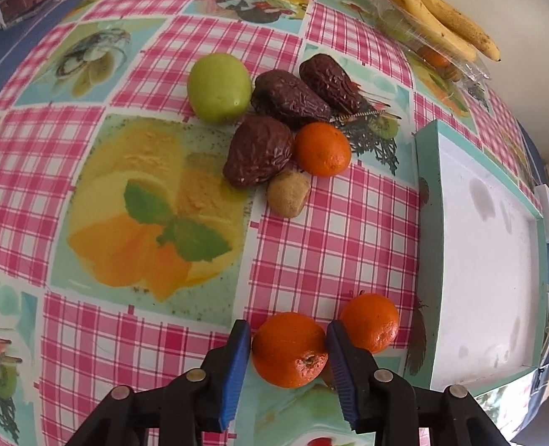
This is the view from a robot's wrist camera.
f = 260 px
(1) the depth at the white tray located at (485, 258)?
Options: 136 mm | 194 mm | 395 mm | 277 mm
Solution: 194 mm
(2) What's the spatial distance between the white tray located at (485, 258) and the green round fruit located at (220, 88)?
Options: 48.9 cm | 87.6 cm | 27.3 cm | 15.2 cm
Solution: 27.3 cm
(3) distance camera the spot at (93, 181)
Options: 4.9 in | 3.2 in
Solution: 4.9 in
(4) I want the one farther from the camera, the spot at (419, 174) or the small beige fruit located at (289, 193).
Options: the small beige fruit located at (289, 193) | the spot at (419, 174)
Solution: the spot at (419, 174)
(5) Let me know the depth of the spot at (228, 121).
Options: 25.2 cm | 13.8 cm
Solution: 13.8 cm
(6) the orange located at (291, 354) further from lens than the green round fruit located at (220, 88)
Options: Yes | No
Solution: No
